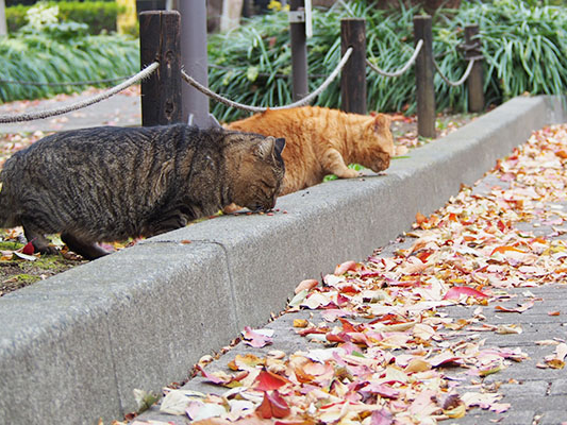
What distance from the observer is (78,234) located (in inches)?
176

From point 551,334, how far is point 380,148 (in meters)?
2.91

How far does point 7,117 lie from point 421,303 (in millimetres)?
2025

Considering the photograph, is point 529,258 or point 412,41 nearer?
point 529,258

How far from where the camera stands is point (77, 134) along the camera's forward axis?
451 cm

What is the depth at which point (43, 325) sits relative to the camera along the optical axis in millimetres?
2385

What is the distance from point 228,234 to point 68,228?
46.8 inches

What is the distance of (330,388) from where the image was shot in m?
2.95

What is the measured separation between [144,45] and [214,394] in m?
2.35

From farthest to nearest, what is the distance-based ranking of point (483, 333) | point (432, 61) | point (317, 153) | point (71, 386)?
point (432, 61) → point (317, 153) → point (483, 333) → point (71, 386)

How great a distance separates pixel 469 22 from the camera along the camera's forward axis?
1318 centimetres

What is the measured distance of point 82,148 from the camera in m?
4.43

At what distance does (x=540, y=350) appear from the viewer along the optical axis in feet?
10.8

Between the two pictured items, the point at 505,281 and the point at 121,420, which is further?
the point at 505,281

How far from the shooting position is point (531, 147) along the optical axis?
34.3 feet

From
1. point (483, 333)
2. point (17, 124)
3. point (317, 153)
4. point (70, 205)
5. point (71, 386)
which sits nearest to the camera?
point (71, 386)

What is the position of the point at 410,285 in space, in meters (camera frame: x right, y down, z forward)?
(0.65, 0.37, 4.42)

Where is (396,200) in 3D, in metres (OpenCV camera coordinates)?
(0.76, -0.08, 5.80)

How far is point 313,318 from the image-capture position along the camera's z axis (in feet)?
12.7

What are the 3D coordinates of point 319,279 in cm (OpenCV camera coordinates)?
(19, 35, 445)

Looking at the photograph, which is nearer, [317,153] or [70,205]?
[70,205]

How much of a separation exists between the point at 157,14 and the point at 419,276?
1964mm

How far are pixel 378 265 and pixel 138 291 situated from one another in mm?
2384
